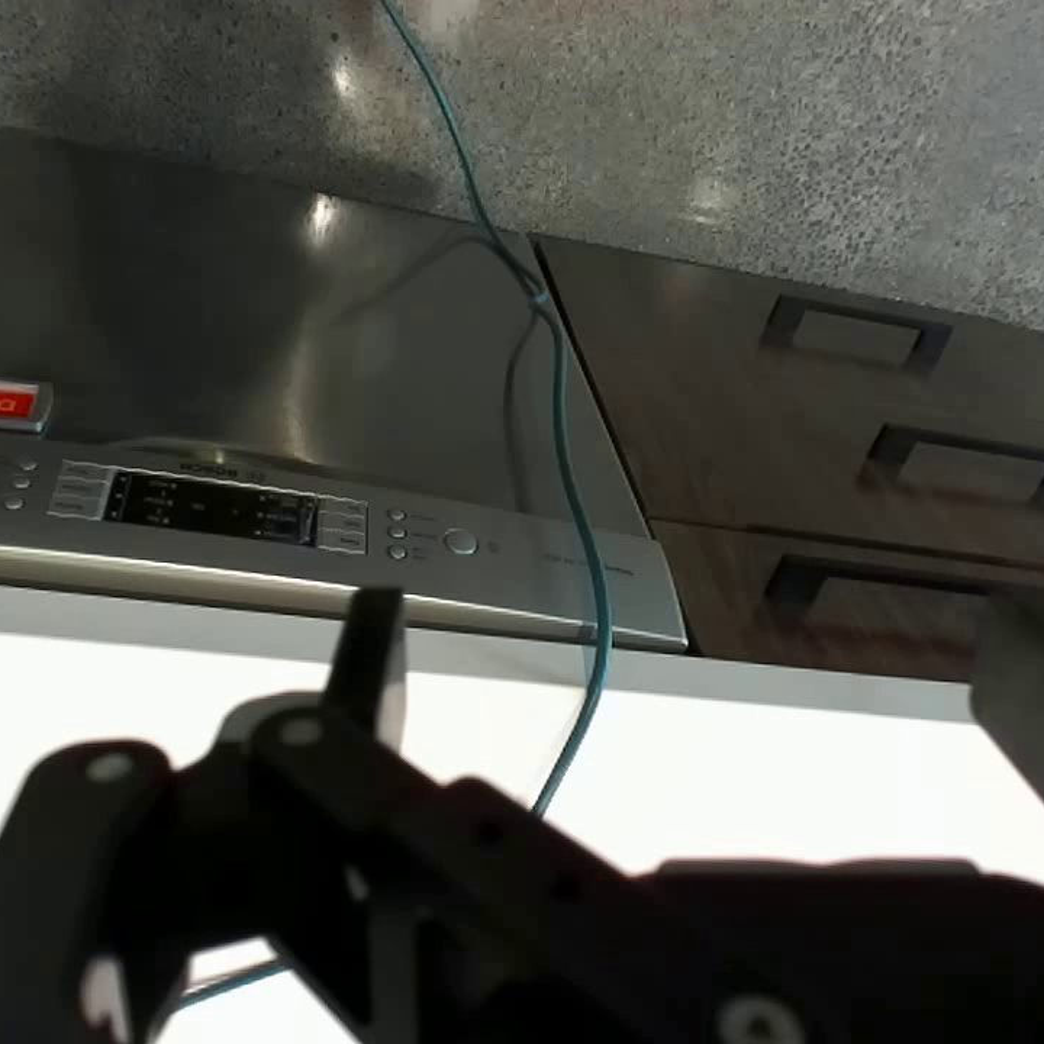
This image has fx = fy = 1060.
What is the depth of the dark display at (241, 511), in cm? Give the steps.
Physical span ≈ 11.7 cm
Opposite edges: (110, 493), (312, 521)
Apparent span = √((312 - 110)² + (521 - 493)²) = 204 px
Distance = focal length · physical span / apparent span = 1060 · 11.7 / 204 = 60.8 cm
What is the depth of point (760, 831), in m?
0.651
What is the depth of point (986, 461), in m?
1.012
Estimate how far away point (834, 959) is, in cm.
8.5
